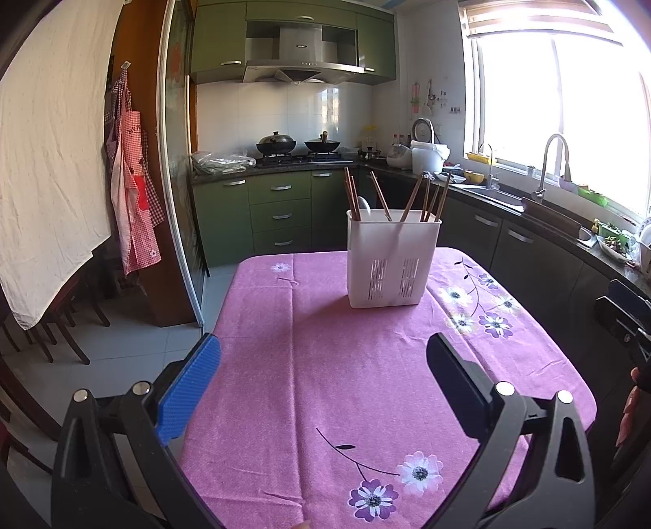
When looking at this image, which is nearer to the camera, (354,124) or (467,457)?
(467,457)

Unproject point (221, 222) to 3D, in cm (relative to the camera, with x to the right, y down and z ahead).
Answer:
(-74.1, -32.3, 172.0)

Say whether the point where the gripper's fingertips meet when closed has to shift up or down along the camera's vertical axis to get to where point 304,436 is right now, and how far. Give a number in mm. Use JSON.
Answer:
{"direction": "down", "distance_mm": 149}

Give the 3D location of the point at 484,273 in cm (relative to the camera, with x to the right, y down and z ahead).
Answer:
(39.1, 1.7, 51.3)

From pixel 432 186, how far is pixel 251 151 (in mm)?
1572

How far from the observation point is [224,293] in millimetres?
1700

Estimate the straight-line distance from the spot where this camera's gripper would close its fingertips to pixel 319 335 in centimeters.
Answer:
25.0

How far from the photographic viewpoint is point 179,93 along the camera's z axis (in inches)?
45.38

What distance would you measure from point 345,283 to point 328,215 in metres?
1.561

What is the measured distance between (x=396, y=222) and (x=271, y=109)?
211.9 centimetres

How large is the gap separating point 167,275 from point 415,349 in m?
1.288

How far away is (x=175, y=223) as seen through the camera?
42.07 inches

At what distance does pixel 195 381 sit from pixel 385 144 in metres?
2.482

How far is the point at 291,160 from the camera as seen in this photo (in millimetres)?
1861

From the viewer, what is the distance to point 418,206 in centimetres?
132.3

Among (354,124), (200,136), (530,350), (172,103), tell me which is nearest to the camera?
(530,350)

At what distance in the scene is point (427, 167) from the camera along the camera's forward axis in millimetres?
1355

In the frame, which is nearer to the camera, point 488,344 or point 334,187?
point 488,344

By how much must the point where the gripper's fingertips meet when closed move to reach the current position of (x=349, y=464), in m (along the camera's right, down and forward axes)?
(0.028, 0.166, 0.064)

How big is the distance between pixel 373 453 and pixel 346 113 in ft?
8.502

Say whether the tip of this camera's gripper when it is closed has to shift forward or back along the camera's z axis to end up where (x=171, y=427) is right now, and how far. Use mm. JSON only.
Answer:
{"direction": "back", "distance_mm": 69}

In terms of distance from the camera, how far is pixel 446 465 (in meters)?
0.177

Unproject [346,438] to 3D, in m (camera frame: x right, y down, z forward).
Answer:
(0.026, 0.185, 0.224)

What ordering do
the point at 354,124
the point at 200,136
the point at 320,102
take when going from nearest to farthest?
the point at 200,136 < the point at 320,102 < the point at 354,124

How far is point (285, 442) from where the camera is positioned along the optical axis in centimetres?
21.8

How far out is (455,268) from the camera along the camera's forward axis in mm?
539

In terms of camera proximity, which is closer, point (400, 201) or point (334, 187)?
point (400, 201)
